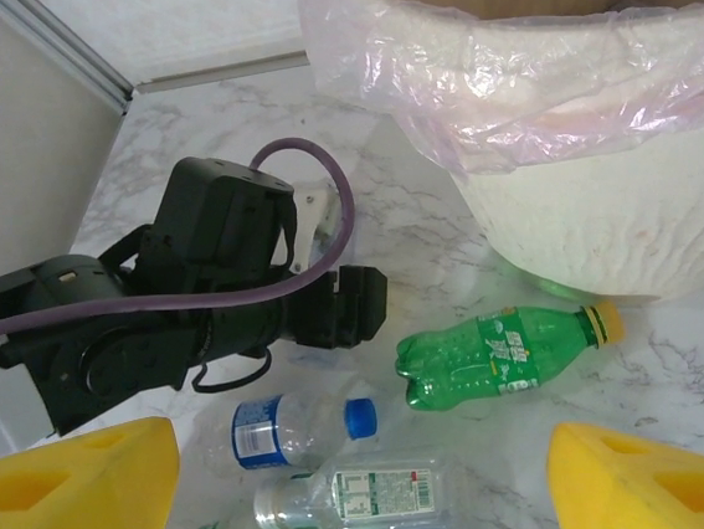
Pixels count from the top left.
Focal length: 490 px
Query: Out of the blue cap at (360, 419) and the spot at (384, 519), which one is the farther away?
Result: The blue cap at (360, 419)
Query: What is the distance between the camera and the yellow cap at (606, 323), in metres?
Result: 0.342 m
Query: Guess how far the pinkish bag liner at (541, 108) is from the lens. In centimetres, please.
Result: 14.5 cm
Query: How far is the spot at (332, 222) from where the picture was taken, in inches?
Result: 15.7 in
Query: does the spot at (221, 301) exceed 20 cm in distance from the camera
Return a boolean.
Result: True
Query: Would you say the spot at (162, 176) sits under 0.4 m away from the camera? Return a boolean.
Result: False
